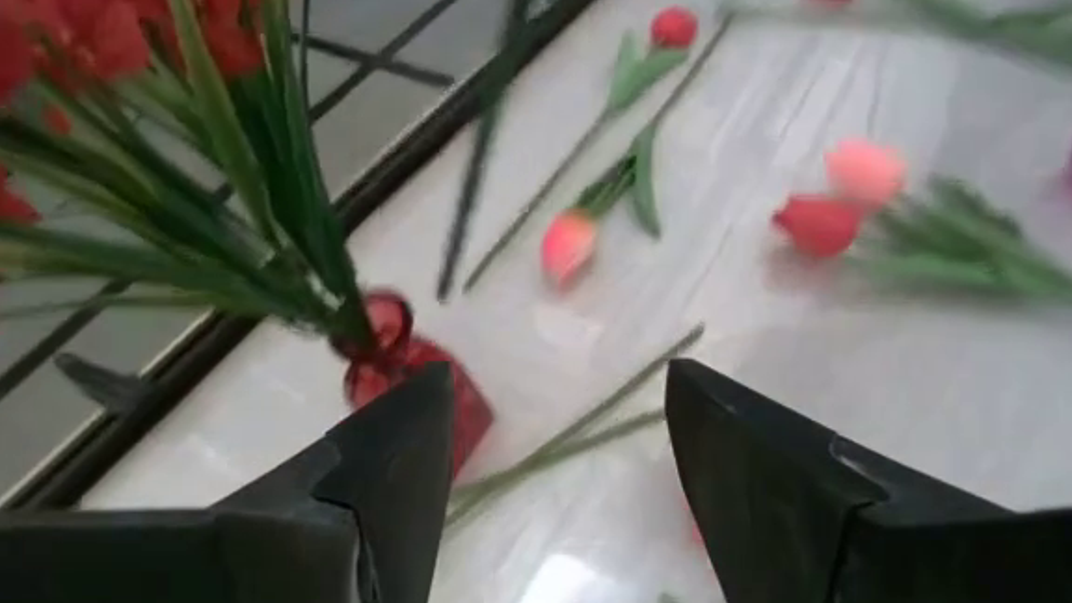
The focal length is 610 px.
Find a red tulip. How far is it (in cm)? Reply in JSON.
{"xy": [819, 220], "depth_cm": 34.5}
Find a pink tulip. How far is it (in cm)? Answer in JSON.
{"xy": [864, 166], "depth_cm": 36.6}
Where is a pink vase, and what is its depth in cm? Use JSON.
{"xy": [384, 365], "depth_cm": 25.1}
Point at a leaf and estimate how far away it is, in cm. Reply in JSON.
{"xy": [661, 58], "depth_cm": 50.1}
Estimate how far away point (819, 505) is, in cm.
6.2
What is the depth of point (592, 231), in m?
0.379
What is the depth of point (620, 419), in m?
0.327
